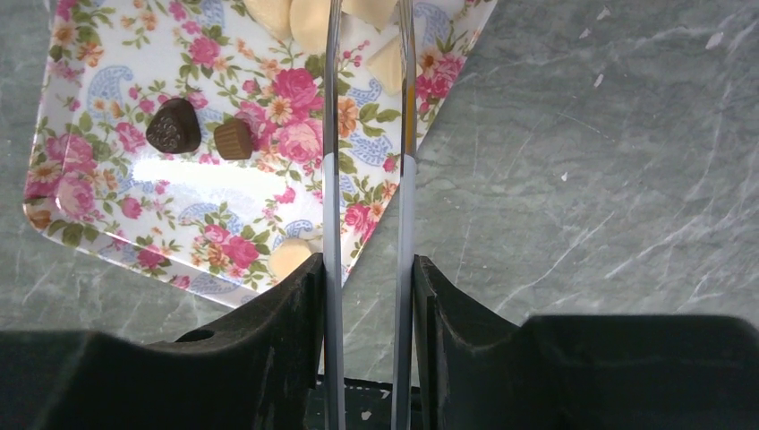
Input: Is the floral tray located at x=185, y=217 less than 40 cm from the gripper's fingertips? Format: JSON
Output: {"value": true}
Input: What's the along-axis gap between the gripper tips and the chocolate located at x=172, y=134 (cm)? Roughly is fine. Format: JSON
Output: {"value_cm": 11}
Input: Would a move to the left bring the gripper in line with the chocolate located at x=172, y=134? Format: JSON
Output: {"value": true}
